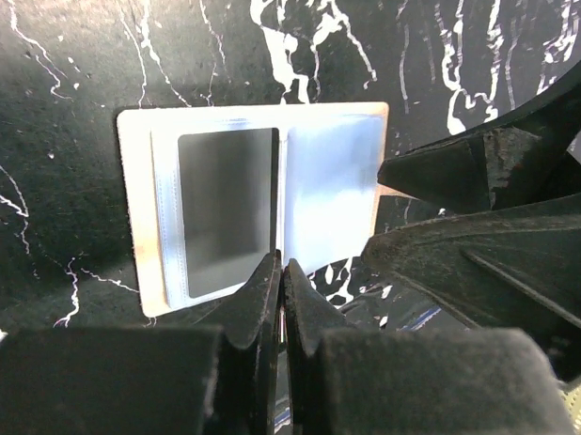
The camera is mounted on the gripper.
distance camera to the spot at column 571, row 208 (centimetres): 10.9
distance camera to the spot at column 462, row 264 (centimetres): 13.1
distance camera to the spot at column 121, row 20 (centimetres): 14.2
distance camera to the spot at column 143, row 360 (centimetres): 3.2
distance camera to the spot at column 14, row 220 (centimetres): 14.5
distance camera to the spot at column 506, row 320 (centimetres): 13.5
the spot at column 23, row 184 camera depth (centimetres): 14.2
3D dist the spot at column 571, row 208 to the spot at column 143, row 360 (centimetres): 12.5
